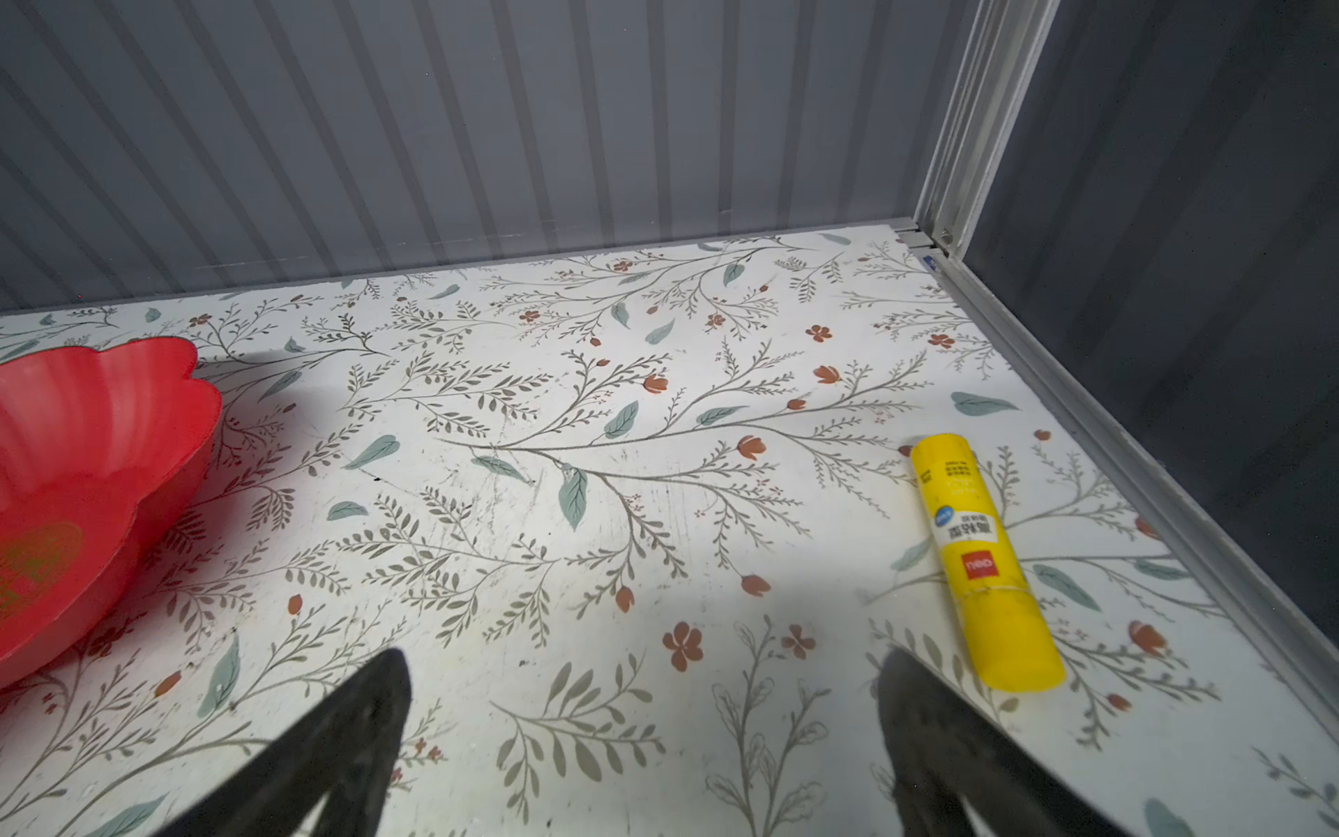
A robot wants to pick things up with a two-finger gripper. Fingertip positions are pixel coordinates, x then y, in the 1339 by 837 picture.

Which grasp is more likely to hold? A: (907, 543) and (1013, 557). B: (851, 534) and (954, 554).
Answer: A

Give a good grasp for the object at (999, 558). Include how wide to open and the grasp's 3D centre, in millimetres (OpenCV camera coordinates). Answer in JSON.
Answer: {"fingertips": [[891, 591], [1061, 595]], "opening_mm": 67, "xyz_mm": [134, 70, 194]}

